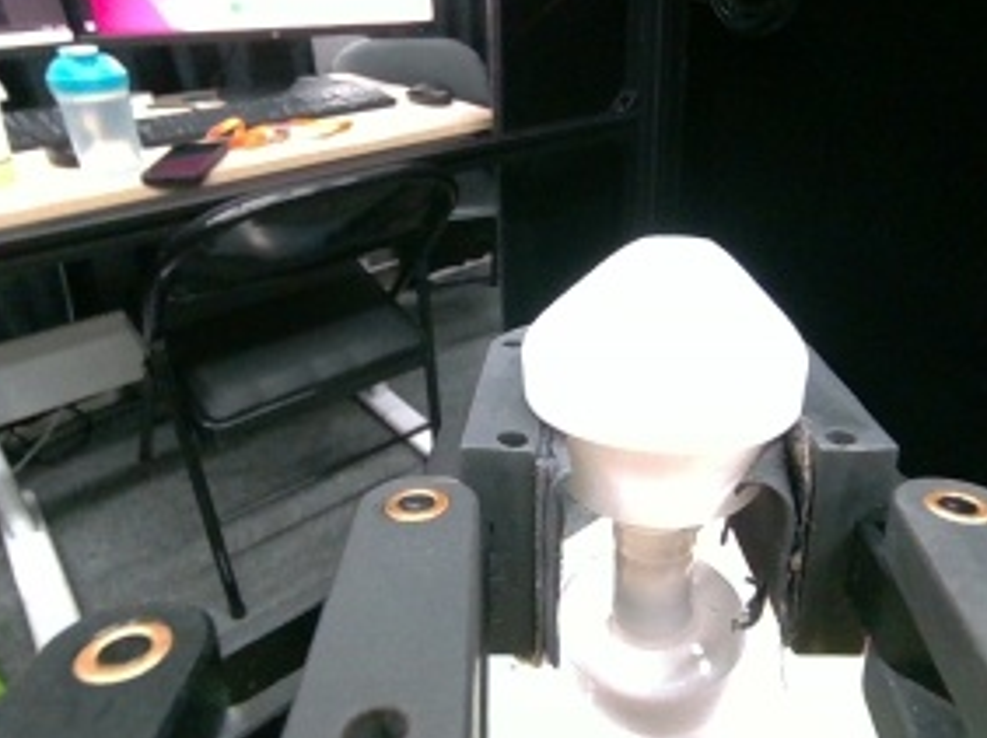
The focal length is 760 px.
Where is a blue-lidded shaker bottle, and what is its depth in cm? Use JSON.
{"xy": [96, 103], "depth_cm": 95.4}
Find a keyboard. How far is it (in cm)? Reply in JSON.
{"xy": [337, 92], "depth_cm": 141.5}
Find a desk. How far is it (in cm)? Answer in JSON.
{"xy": [50, 194], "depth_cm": 95.2}
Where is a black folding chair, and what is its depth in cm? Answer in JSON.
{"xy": [299, 306], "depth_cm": 130.4}
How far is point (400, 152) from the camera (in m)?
1.142
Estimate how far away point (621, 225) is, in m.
1.443
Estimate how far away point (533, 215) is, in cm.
132.5
